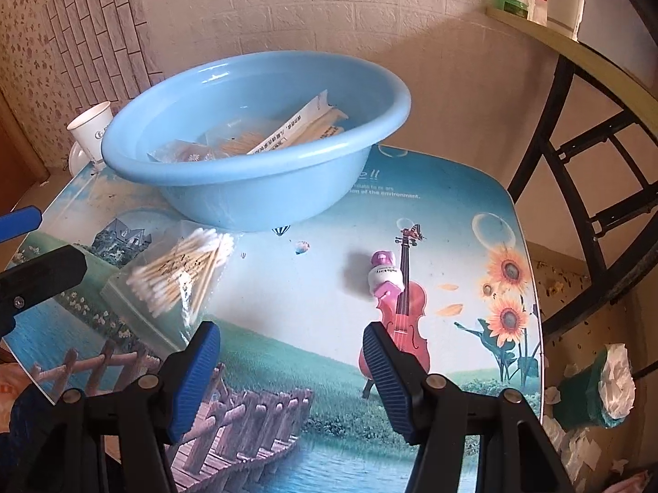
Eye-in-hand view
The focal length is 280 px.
To pick up the small bottle at [386, 277], how wide is it across? Answer in mm.
Approximately 22 millimetres
